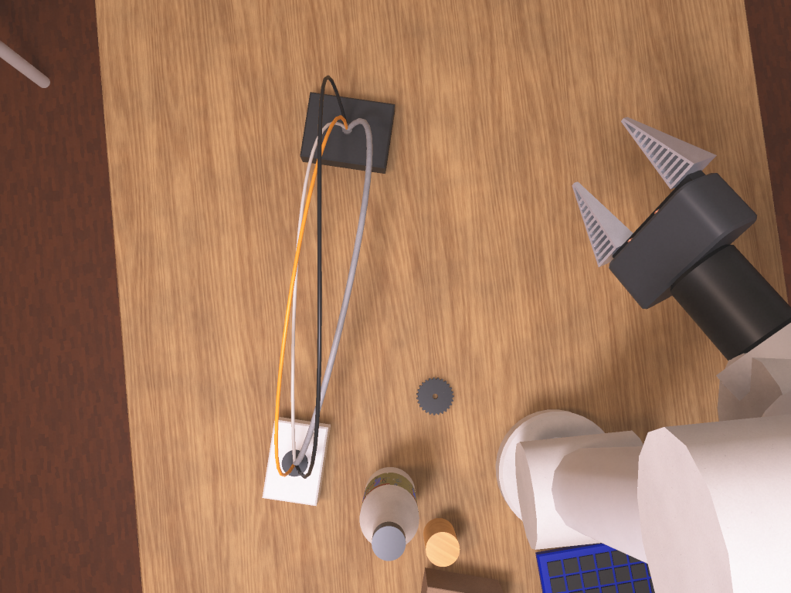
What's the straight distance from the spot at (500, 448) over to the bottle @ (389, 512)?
~21.1 cm.

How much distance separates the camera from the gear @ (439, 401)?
~87.7 cm.

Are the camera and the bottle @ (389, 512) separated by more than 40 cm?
Yes.

